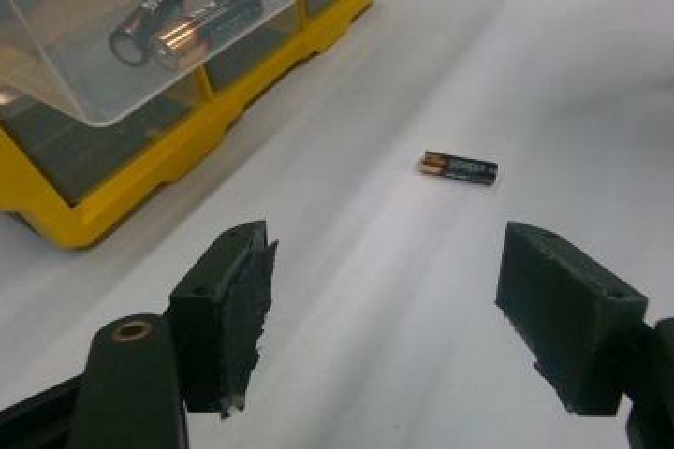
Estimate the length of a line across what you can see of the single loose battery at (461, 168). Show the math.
Physical size ≈ 5.2 cm
Opposite edges: (420, 161), (497, 175)
Size in pixels = sqrt((497 - 420)^2 + (175 - 161)^2) = 78 px
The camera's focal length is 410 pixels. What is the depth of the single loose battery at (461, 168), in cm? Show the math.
Distance from the camera = focal length * physical size / size in pixels = 410 * 5.2 / 78 = 27.3 cm
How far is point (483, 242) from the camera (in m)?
0.250
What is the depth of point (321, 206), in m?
0.268
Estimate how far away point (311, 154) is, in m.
0.298
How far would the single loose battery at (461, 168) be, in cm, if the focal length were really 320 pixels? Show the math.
Distance from the camera = focal length * physical size / size in pixels = 320 * 5.2 / 78 = 21.3 cm
